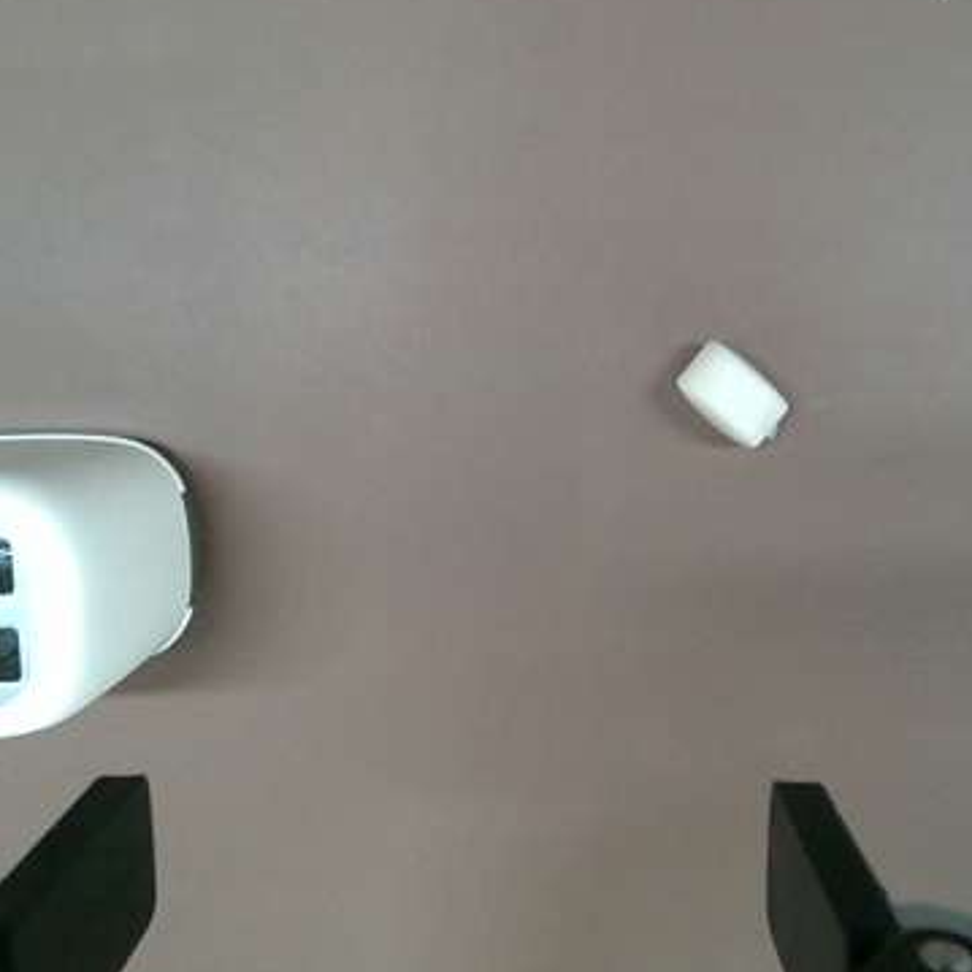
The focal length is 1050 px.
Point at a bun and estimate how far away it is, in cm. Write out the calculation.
Pixel: (737, 391)
Opposite edges: (694, 357), (772, 435)
Size in pixels = √((772 - 694)² + (435 - 357)²) = 110 px
Actual size ≈ 6.3 cm
Depth = focal length × actual size / size in pixels = 1050 × 6.3 / 110 = 60.1 cm
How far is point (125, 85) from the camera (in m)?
0.607
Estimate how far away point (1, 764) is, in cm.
65.2
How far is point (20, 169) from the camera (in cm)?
61.3
